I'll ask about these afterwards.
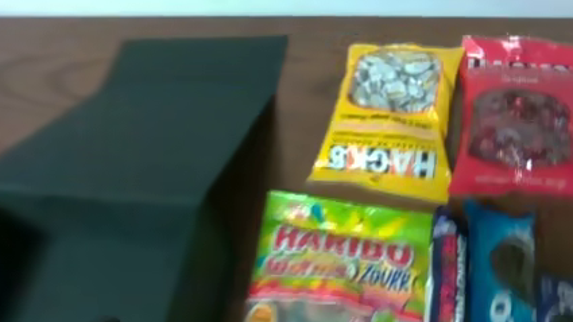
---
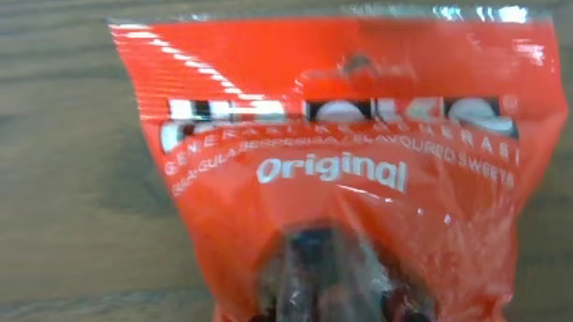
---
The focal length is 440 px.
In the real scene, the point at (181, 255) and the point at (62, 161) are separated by 5.0 centimeters, point to point.
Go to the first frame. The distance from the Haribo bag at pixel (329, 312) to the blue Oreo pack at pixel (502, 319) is 11.4 centimeters.
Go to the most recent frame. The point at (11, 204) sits 14.2 centimeters from the camera.
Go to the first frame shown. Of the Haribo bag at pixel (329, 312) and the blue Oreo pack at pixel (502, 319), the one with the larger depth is the Haribo bag.
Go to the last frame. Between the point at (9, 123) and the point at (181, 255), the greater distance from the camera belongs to the point at (9, 123).
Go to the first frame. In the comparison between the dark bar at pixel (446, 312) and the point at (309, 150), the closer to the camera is the dark bar at pixel (446, 312).
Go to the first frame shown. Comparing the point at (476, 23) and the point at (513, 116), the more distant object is the point at (476, 23).
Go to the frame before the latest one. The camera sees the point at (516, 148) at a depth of 32.6 centimeters.
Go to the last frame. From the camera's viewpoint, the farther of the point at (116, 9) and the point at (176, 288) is the point at (116, 9).
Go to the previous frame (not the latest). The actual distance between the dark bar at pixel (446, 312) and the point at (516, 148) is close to 14.2 centimeters.
